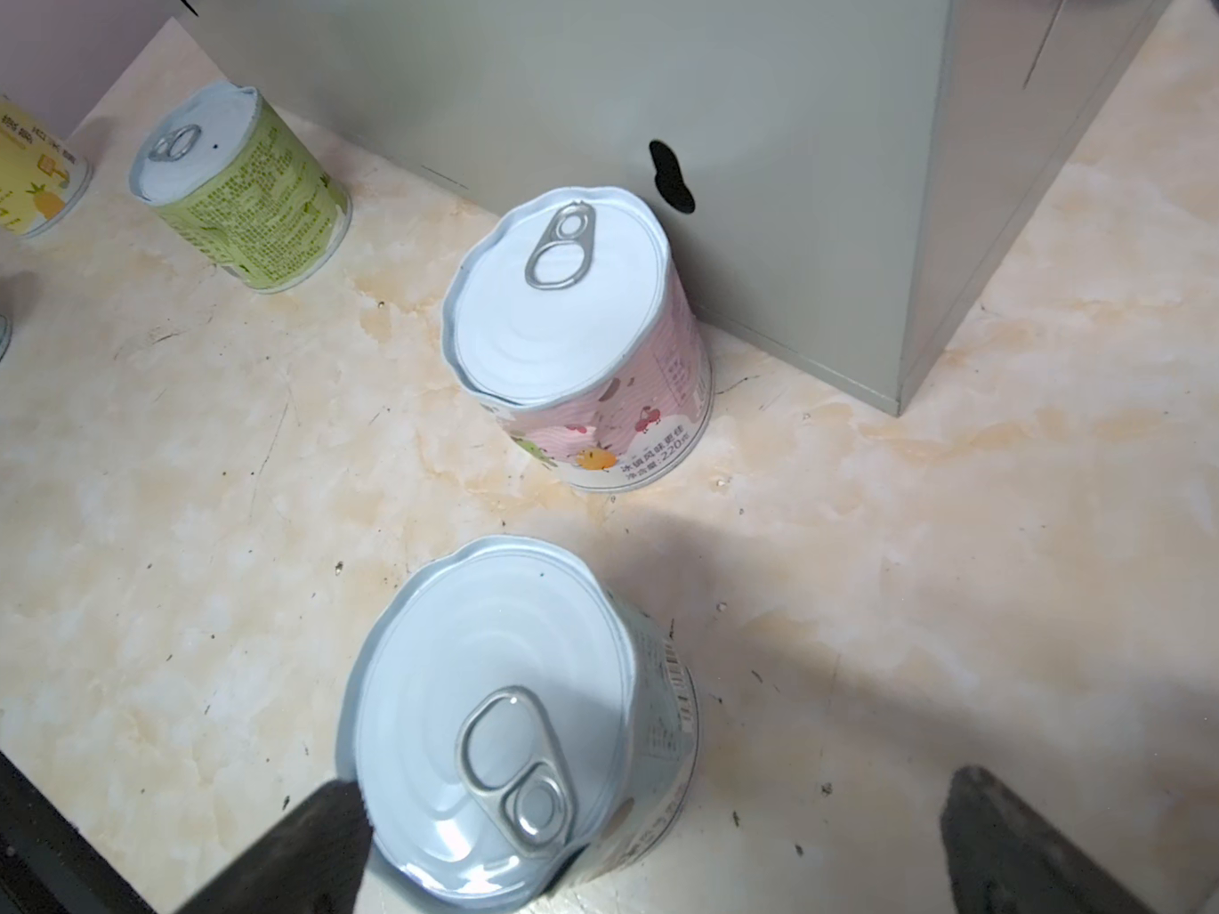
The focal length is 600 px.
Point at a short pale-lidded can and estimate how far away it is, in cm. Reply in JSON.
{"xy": [229, 175], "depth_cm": 27.3}
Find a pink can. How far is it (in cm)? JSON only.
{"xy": [573, 335], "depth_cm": 17.0}
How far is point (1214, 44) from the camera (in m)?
0.22
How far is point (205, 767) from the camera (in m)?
0.22
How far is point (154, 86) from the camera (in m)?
0.48
